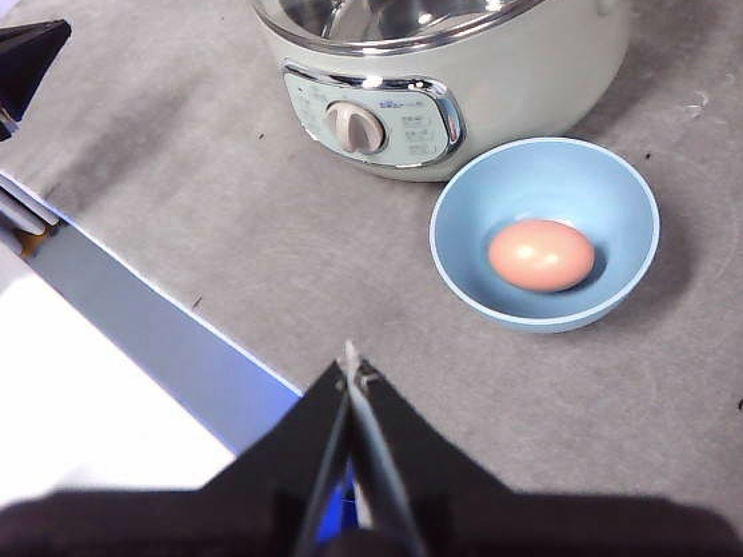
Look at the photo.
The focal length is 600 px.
Please work out how wide the egg is. Round it. Side to side, the width of the egg is about 4 cm.
Please estimate the real-world length of the egg, taking its longest visible dimension. Round it. A ruler laid along the egg would read about 6 cm.
The steamer and the plate: which one is nearer to the camera? Comparing the steamer with the plate, the nearer to the camera is the steamer.
What is the distance between the camera and the egg? Round it. Looking through the camera, the egg is about 34 cm away.
